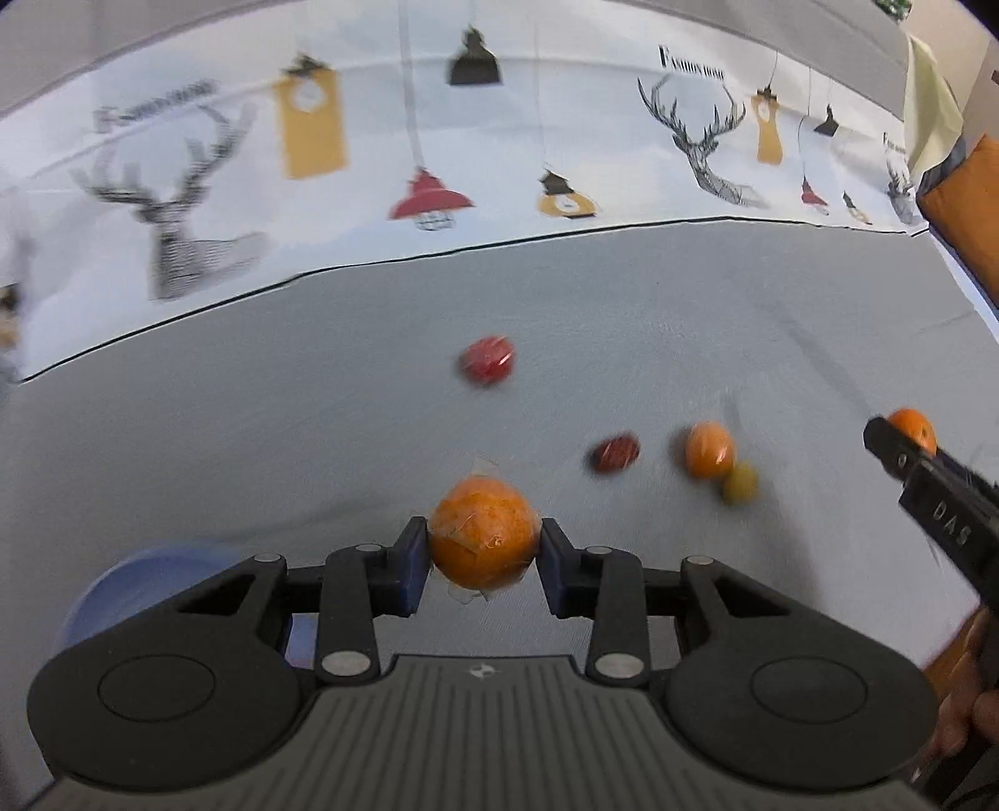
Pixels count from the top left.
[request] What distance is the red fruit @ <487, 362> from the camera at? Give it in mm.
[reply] ~301 millimeters
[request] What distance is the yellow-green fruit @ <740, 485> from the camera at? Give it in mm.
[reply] ~269 millimeters
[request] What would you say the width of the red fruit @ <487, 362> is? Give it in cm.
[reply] ~3.7 centimeters
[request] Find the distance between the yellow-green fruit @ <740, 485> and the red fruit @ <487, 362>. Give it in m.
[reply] ~0.187 meters
